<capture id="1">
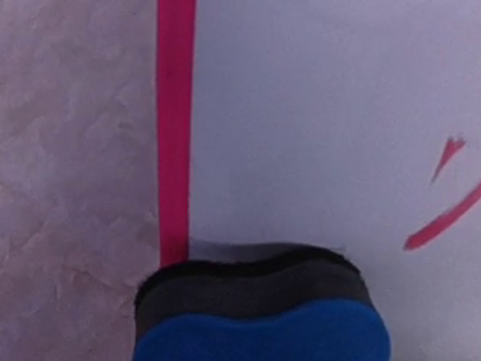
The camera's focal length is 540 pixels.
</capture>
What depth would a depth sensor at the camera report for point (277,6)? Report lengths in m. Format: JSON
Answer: {"answer_m": 0.072}
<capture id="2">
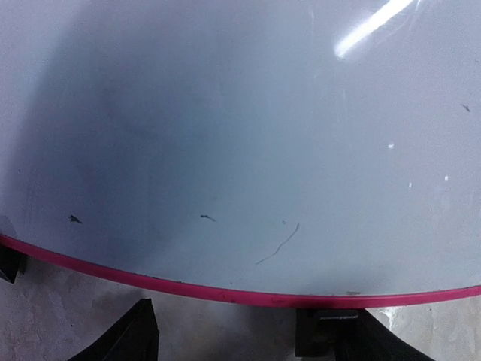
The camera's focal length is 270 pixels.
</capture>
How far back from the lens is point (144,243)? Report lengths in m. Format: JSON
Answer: {"answer_m": 0.073}
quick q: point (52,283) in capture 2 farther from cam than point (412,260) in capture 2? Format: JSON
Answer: {"answer": true}
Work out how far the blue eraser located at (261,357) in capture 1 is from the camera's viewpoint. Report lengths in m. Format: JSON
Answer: {"answer_m": 0.073}
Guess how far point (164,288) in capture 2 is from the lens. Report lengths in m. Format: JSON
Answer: {"answer_m": 0.080}
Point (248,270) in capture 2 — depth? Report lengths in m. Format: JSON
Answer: {"answer_m": 0.074}
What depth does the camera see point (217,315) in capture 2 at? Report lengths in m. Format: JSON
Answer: {"answer_m": 0.097}
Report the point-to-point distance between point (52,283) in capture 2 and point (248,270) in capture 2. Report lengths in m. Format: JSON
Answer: {"answer_m": 0.099}
